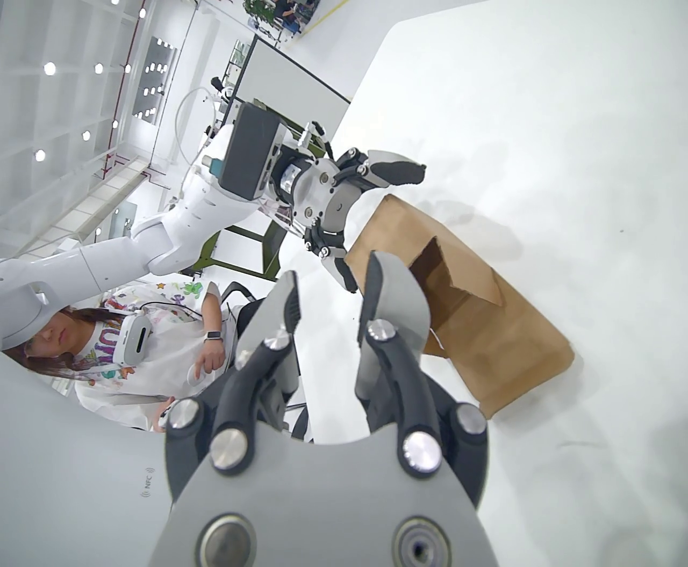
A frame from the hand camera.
<question>So is point (85, 188) further from the camera than 90 in, would you say?</question>
<answer>Yes.</answer>
<question>Report the depth value at point (151, 481). Answer in a sentence.</question>
<answer>Point (151, 481) sits 13.0 in from the camera.</answer>
<question>Give the depth of point (438, 42) relative to the camera. Answer in a sentence.</question>
<answer>The picture puts point (438, 42) at a depth of 14.1 in.</answer>
